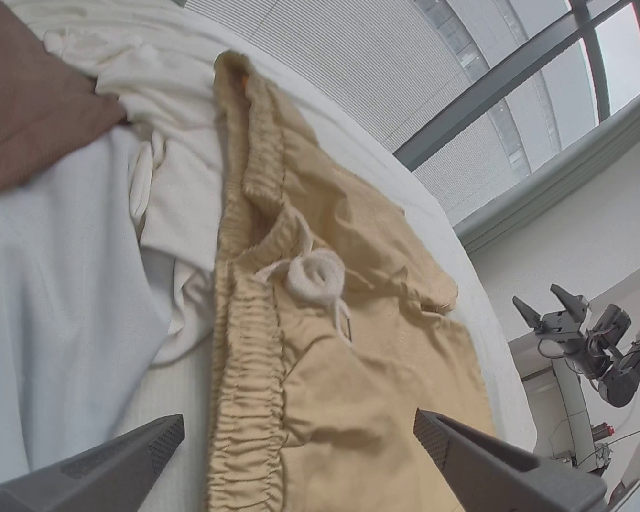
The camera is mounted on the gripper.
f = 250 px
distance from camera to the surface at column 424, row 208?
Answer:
In camera coordinates, the surface at column 424, row 208 has a depth of 84.8 centimeters.
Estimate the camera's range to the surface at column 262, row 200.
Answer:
The camera sees the surface at column 262, row 200 at a depth of 13.6 centimeters.
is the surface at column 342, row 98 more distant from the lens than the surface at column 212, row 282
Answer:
yes
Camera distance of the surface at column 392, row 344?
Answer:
From the lens, the surface at column 392, row 344 is about 23.4 centimeters away.
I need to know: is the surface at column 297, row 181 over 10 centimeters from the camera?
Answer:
yes
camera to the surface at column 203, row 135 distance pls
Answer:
In this image, the depth of the surface at column 203, row 135 is roughly 14.4 centimeters.
